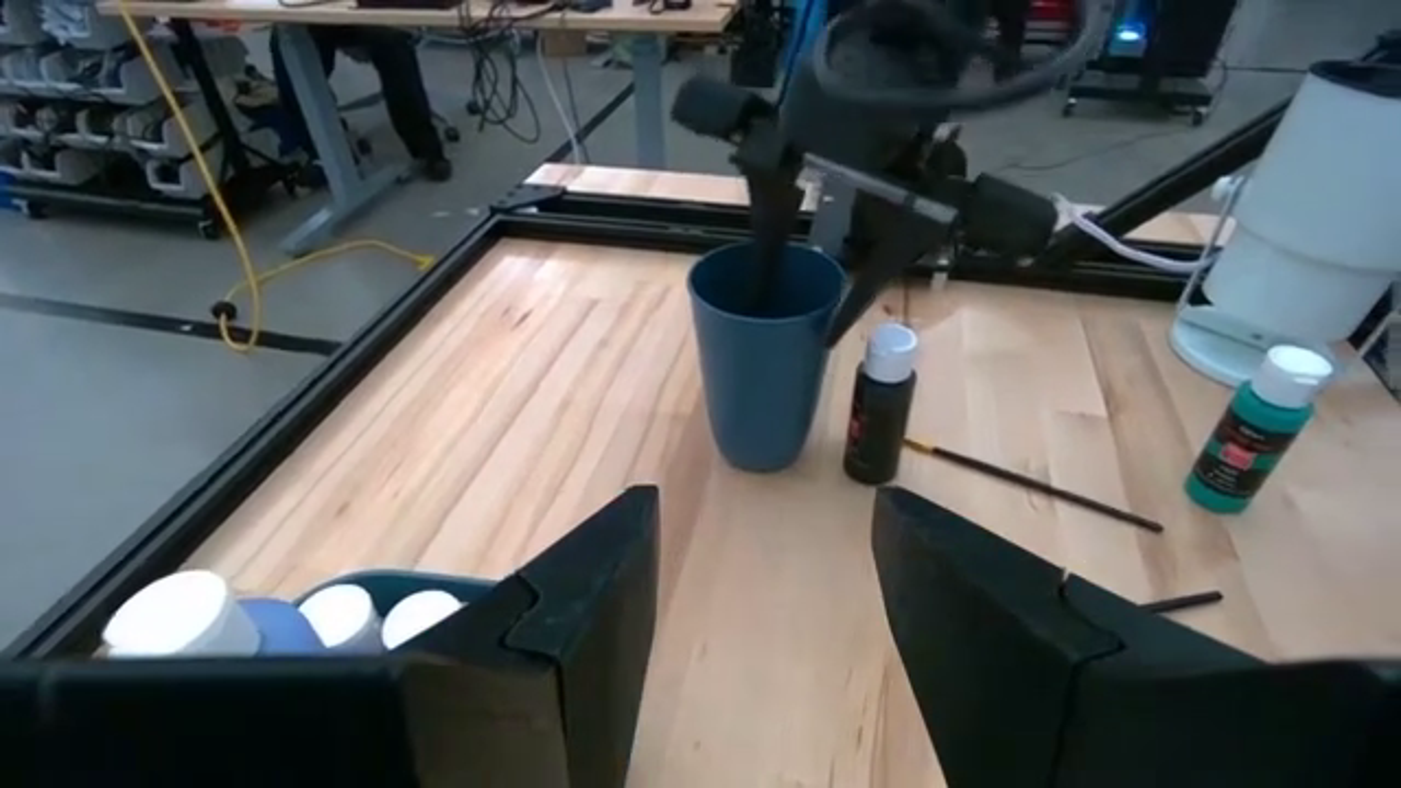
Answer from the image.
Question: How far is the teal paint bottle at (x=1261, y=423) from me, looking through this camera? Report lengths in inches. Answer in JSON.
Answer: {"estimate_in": 14.6}

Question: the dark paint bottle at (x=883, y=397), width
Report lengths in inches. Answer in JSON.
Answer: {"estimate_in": 1.3}

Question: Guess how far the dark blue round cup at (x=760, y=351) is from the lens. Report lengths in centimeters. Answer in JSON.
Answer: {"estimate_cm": 36.3}

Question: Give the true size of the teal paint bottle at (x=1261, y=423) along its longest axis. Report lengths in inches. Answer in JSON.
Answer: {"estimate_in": 4.0}

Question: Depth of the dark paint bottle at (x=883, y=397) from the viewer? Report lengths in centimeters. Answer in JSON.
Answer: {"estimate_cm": 38.8}

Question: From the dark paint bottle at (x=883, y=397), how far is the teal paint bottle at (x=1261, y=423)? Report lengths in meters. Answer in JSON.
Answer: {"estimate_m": 0.198}

